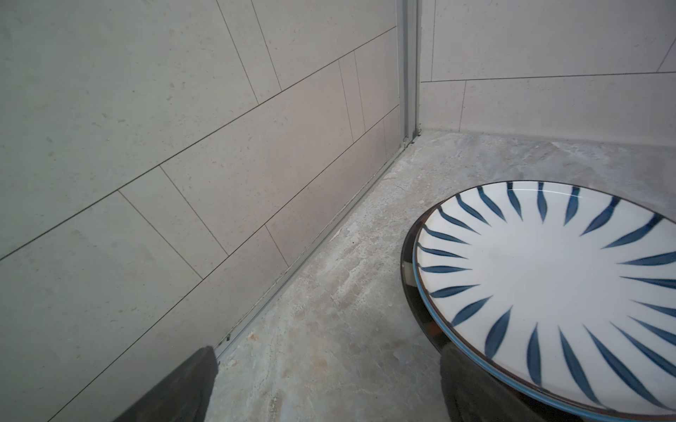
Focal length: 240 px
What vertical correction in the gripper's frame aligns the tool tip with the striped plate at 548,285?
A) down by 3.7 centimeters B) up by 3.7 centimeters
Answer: A) down by 3.7 centimeters
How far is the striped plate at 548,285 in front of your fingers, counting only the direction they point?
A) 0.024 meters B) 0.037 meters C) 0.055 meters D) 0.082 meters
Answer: D) 0.082 meters
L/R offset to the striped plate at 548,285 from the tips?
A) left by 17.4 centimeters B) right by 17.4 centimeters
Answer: B) right by 17.4 centimeters
